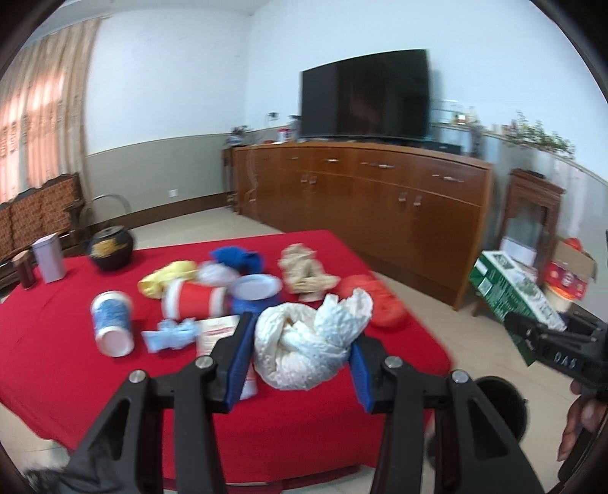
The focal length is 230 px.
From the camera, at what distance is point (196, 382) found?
2.50 inches

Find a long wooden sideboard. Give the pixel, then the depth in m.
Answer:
(361,190), 1.292 m

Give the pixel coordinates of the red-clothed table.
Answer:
(57,342)

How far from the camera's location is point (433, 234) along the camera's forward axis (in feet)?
3.41

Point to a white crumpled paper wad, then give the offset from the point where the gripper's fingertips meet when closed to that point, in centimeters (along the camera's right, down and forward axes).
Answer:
[312, 342], offset (0.7, 0.1, -3.5)

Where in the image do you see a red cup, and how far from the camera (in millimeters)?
(193, 300), 307 millimeters

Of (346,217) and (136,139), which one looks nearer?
(346,217)

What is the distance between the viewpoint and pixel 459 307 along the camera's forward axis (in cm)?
103.2

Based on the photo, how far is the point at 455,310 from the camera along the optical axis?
1016mm

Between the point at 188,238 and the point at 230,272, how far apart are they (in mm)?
1785

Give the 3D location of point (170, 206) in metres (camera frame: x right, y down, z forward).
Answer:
(-1.524, -0.635, 2.451)

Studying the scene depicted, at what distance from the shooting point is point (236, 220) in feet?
7.69

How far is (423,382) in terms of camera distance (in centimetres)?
6.7

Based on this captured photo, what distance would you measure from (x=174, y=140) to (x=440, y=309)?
2.95 m

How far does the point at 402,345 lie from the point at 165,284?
0.40 meters

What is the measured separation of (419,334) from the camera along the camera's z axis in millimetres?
297

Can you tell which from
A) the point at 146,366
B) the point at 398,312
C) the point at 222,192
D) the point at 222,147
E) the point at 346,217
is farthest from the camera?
the point at 222,192

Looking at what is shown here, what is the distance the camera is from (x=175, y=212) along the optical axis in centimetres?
252.4

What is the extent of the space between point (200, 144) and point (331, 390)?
2.91m

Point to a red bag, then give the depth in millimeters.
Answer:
(380, 303), 314 millimeters

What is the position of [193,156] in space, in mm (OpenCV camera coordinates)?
(-1240, -1242, 2402)

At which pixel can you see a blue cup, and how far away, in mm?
(255,291), 325 mm

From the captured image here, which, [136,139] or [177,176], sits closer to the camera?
[136,139]
